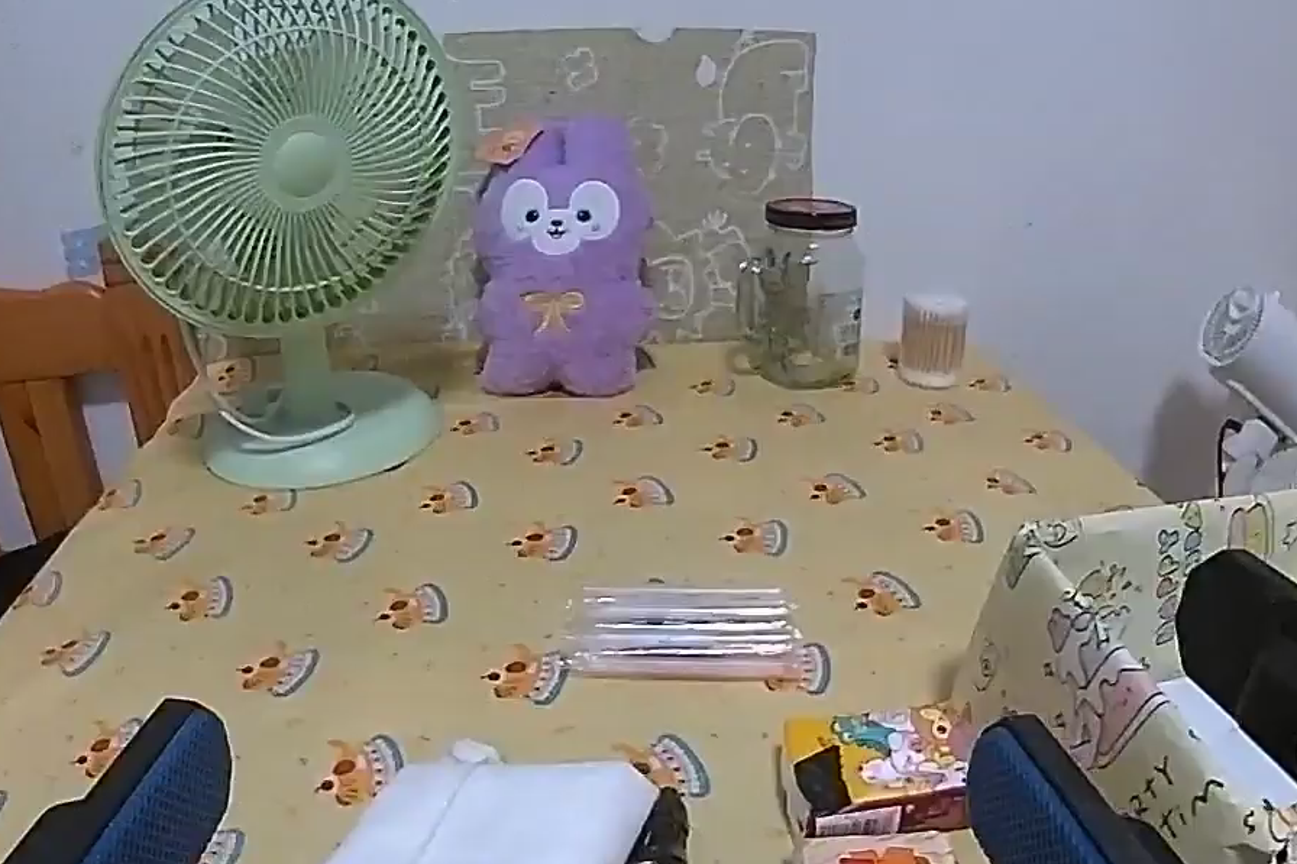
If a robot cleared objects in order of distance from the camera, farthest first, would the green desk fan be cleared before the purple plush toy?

No.

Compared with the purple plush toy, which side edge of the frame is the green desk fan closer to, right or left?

Left.

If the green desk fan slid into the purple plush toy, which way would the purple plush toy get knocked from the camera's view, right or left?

Right.

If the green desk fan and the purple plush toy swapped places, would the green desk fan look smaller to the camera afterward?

Yes.

